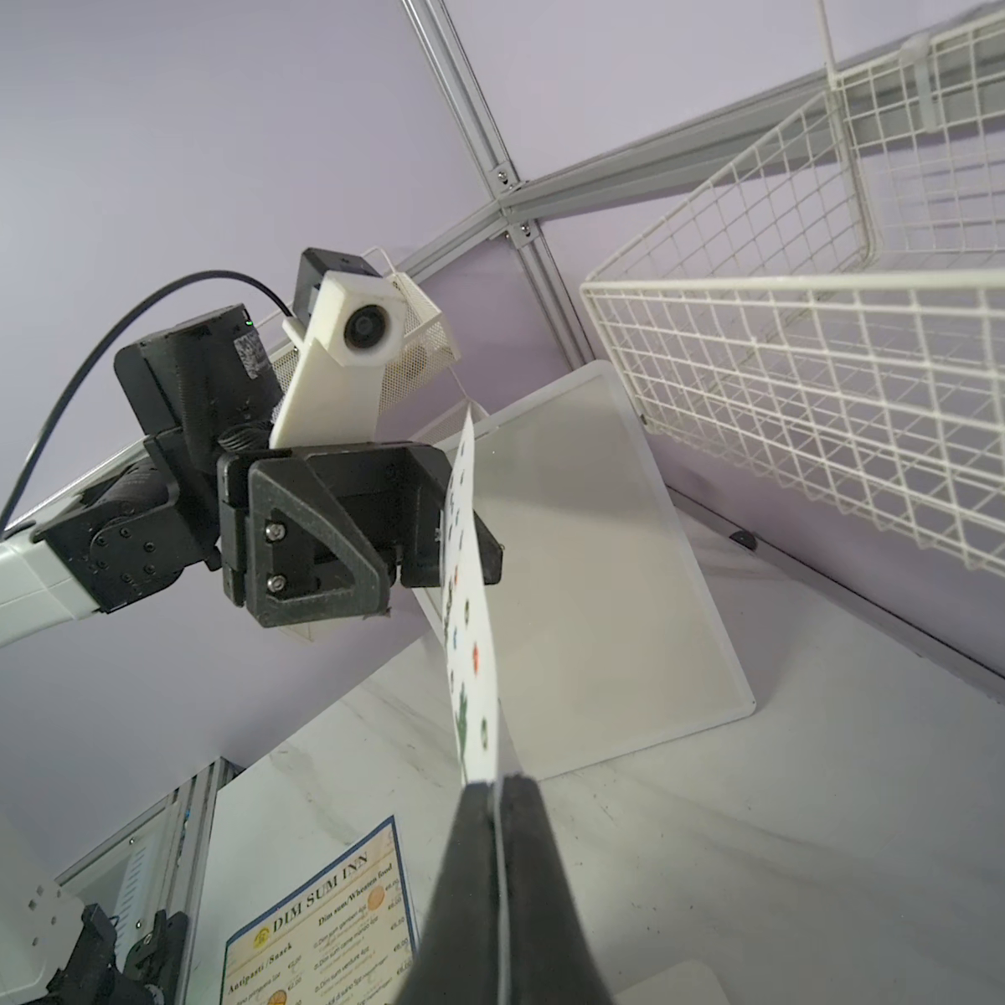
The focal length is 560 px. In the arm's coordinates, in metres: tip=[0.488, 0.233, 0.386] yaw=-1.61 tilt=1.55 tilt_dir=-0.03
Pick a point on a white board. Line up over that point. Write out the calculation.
White board: pixel (618, 661)
Where the gripper would land: below the image
Error right in the image ≈ -0.018 m
Error up in the image ≈ 0.305 m
Image right, in the arm's axes = (cos(yaw), sin(yaw)) = (cos(-1.61), sin(-1.61)) = (-0.039, -0.999)
Image up, in the arm's axes = (-sin(yaw), cos(yaw)) = (0.999, -0.039)
Move = error right × image right + error up × image up = -0.018 × (-0.039, -0.999) + 0.305 × (0.999, -0.039) = (0.305, 0.006) m
New position = tip + move = (0.488, 0.233) + (0.305, 0.006) = (0.793, 0.239) m
Distance to move = √(0.305² + 0.006²) = 0.305 m
Lined up to begin with (within 0.02 m)? 0.305 ≥ 0.02, so no
